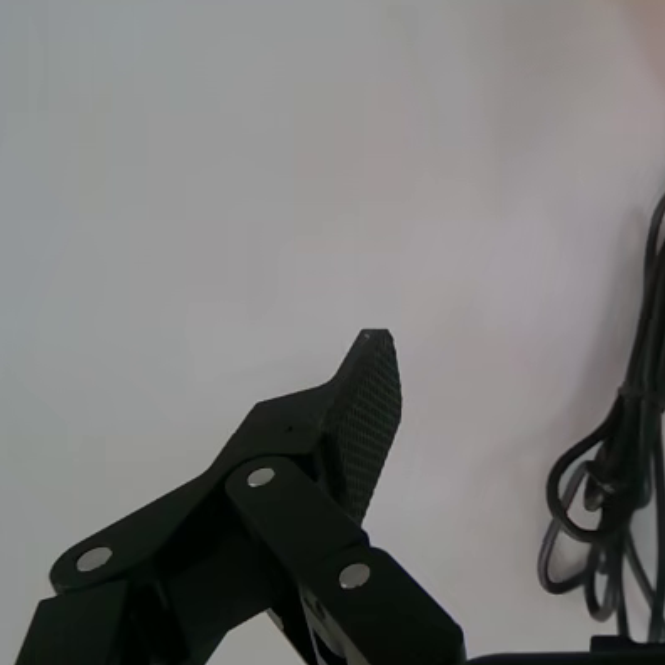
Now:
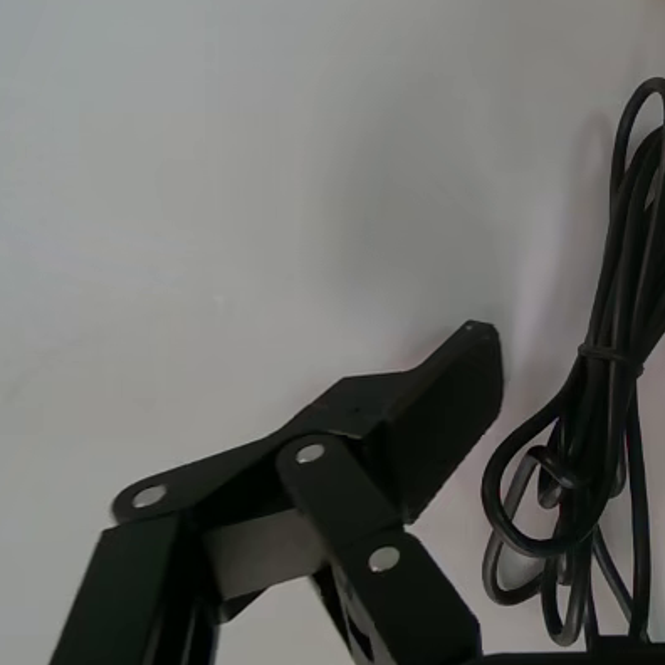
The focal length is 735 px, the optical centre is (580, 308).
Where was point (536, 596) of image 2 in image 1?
[580, 586]
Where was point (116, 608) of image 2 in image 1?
on the gripper
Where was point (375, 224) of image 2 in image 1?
[459, 292]
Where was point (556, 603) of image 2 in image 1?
[595, 589]
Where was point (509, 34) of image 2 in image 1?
[567, 147]
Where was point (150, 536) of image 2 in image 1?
on the gripper
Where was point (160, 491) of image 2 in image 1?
on the gripper
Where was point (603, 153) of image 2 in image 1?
[640, 238]
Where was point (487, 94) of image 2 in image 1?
[549, 193]
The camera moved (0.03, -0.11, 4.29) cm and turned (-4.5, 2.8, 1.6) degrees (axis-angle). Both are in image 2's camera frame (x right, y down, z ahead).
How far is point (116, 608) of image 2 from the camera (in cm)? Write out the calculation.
Match in image 1: it moves with the camera, so can't triangulate
Depth by eye: about 8.0 cm
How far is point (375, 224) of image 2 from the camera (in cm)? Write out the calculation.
Match in image 1: (459, 292)
Lens distortion: small
Corrected for the turn = (459, 292) rotated by (4.5, -2.8, -1.6) degrees = (420, 238)
Parallax in x = 420 - 375 = 45 px
Pixels from centre = 420 - 580 = -160 px
Depth = (focal length * move right - pixels from centre * move ahead) / parallax = (735 * 0.03 - (-160) * 4.29) / 45 = (22.05 - (-686.4)) / 45 = 708.45 / 45 = 15.7 cm
